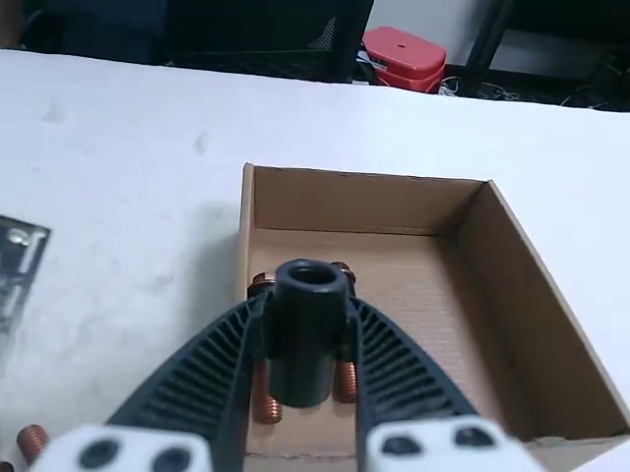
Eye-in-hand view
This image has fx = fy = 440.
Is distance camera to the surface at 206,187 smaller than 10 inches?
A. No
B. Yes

A. No

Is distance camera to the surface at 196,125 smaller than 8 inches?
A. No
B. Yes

A. No

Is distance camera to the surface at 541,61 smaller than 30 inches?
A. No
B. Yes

A. No

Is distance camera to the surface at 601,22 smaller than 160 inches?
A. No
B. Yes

B. Yes

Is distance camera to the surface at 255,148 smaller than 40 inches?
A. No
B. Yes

B. Yes

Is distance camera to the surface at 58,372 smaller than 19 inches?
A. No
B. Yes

B. Yes

